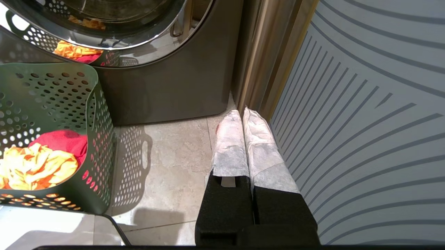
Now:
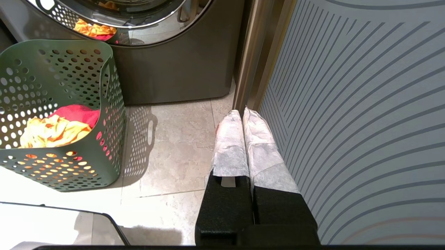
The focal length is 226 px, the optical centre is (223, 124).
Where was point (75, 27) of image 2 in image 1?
[56, 48]
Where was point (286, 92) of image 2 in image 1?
[291, 142]
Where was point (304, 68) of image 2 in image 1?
[314, 124]
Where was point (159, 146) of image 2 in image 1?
[151, 171]
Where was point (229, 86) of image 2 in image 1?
[226, 102]
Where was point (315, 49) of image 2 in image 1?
[330, 109]
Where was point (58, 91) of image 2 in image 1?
[41, 115]
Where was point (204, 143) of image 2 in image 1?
[200, 166]
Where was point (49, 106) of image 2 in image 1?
[30, 131]
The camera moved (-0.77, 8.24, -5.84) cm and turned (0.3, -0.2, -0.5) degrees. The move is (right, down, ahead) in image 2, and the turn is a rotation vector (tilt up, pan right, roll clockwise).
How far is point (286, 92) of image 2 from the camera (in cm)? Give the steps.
Match in image 1: (291, 142)
Lens distortion: small
Without the rotation = (291, 142) rotated by (-0.3, 0.2, 0.5) degrees = (292, 144)
Shift in y = 144 - 92 = 52 px
Pixels from centre = 144 - 124 = 20 px
Depth = (focal length × move down - pixels from centre × move ahead) / shift = (226 × 8.24 - 20 × (-5.84)) / 52 = (1862.24 - (-116.8)) / 52 = 1979.04 / 52 = 38.1 cm
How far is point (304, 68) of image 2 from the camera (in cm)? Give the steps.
Match in image 1: (314, 124)
Lens distortion: small
Without the rotation = (314, 124) rotated by (-0.3, 0.2, 0.5) degrees = (315, 126)
Shift in y = 126 - 68 = 58 px
Pixels from centre = 126 - 124 = 2 px
Depth = (focal length × move down - pixels from centre × move ahead) / shift = (226 × 8.24 - 2 × (-5.84)) / 58 = (1862.24 - (-11.68)) / 58 = 1873.92 / 58 = 32.3 cm
